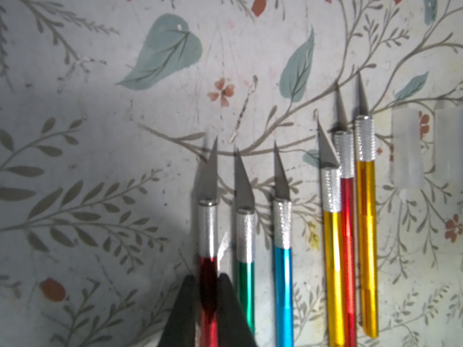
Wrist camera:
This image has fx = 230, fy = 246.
Prompt: how about the red knife located at 207,227, up or down from the tool axis in the gripper cam? Reply in plain English.
Response: Shift up.

Prompt: From the wrist camera, does the green knife located at 245,269 show up left or right of the gripper? Reply in plain English.
Response: Right, as far as I can tell.

Prompt: What's the camera depth reading for the green knife located at 245,269? Answer in centimeters. Round it. Reply in plain English.
Response: About 10 cm from the camera.

